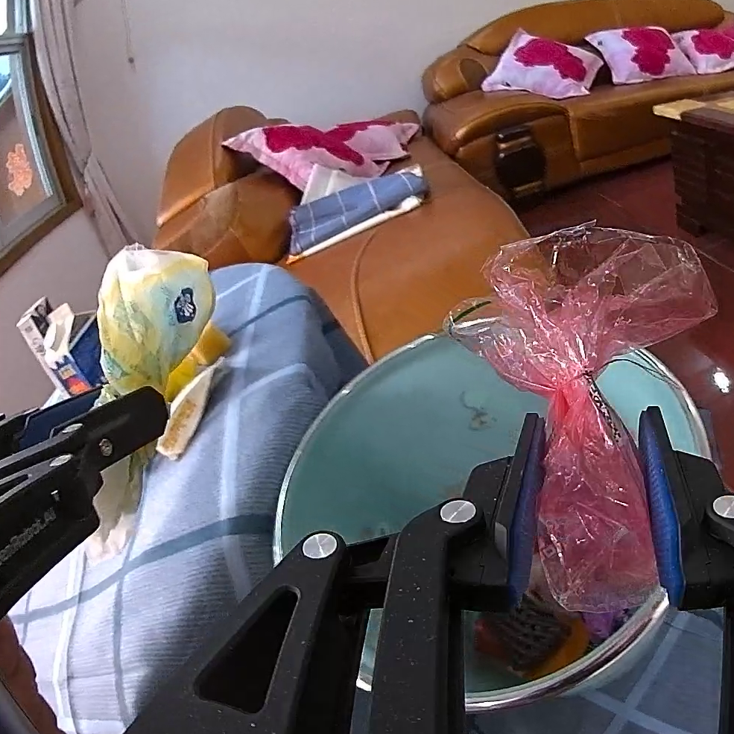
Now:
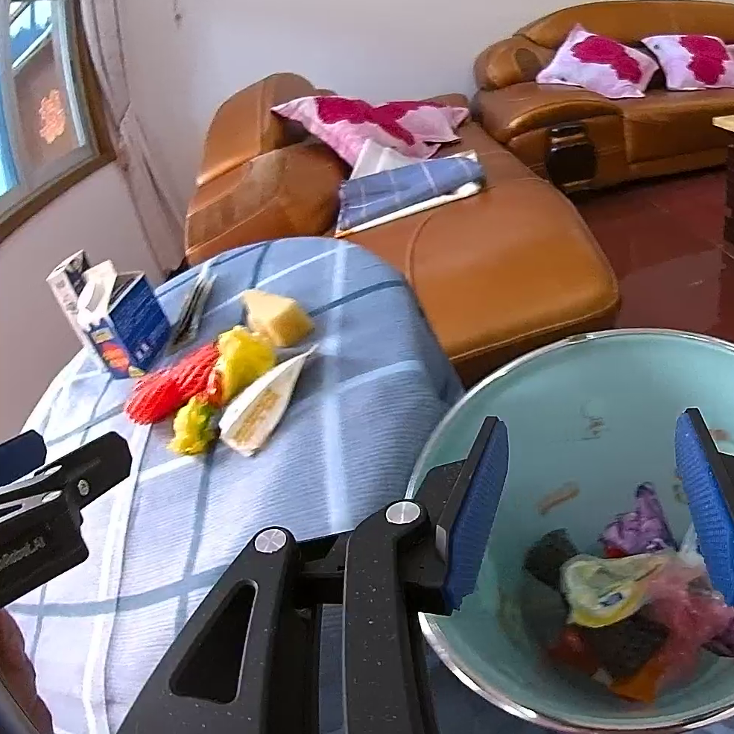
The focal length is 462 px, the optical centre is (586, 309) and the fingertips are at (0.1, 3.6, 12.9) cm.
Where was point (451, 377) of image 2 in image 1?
[346, 377]
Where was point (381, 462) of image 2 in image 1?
[263, 453]
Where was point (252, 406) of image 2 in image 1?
[176, 416]
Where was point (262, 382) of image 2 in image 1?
[182, 394]
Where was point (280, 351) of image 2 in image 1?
[204, 368]
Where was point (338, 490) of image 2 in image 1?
[229, 479]
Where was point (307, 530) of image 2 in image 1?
[204, 515]
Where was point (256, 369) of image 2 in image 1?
[181, 384]
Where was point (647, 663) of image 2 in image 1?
[554, 651]
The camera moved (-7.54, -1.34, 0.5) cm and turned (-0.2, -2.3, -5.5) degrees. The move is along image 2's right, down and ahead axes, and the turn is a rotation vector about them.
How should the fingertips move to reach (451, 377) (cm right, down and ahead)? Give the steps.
In image 1: (346, 377)
Lens distortion: too large to triangulate
Depth ≈ 29.2 cm
Right of the camera ≈ -8.9 cm
Down from the camera ≈ 4.5 cm
From the fingertips = (right, down, depth) − fingertips = (-8.9, 4.5, 29.2) − (0.1, 3.6, 12.9) = (-9.0, 0.9, 16.3) cm
Between the fingers? no
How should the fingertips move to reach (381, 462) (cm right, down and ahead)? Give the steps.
In image 1: (263, 453)
Lens distortion: too large to triangulate
Depth ≈ 19.9 cm
Right of the camera ≈ -9.9 cm
Down from the camera ≈ 7.4 cm
From the fingertips = (right, down, depth) − fingertips = (-9.9, 7.4, 19.9) − (0.1, 3.6, 12.9) = (-10.0, 3.8, 7.0) cm
Between the fingers? no
